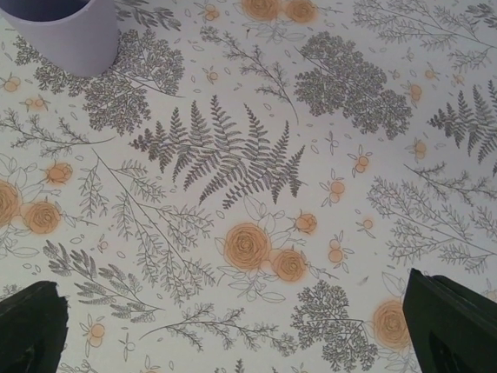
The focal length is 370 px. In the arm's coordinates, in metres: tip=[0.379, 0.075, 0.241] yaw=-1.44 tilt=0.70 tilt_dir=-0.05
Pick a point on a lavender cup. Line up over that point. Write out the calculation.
Lavender cup: pixel (53, 9)
Where the gripper would land: (207, 272)
Gap right in the image: about -0.135 m
Gap up in the image: about 0.215 m
Image right, in the arm's axes = (cos(yaw), sin(yaw)) = (cos(-1.44), sin(-1.44)) = (0.130, -0.991)
Image up, in the arm's axes = (-sin(yaw), cos(yaw)) = (0.991, 0.130)
Move = gap right * image right + gap up * image up = -0.135 * (0.130, -0.991) + 0.215 * (0.991, 0.130) = (0.196, 0.162) m
New position = tip + move = (0.379, 0.075) + (0.196, 0.162) = (0.575, 0.237) m
Length of the move = sqrt(0.196^2 + 0.162^2) = 0.254 m
Lined up before the move (within 0.02 m)? 0.254 >= 0.02, so no
